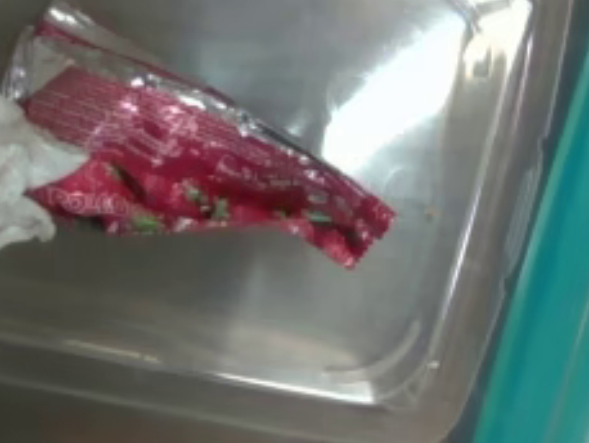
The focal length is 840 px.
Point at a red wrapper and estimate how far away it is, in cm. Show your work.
Position in the image: (194, 168)
Endpoints: (142, 229), (227, 98)
Size in the image = sqrt((227 - 142)^2 + (229 - 98)^2) = 156 px
Actual size: about 5.0 cm
Distance = focal length * actual size / size in the image = 840 * 5.0 / 156 = 26.9 cm
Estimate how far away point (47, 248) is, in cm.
29.1
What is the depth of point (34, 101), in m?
0.256
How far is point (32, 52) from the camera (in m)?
0.259
